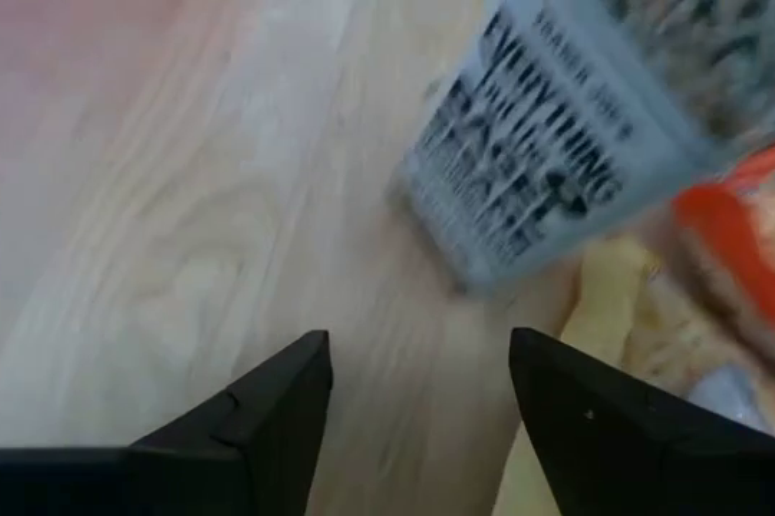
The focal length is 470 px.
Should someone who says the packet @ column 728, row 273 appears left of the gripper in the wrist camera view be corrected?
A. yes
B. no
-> A. yes
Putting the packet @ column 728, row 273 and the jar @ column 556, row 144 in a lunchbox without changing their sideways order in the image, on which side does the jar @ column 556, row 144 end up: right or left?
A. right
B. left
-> B. left
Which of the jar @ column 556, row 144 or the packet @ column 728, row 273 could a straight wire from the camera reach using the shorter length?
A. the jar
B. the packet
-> A. the jar
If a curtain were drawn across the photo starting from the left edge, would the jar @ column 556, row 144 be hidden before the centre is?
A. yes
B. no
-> B. no
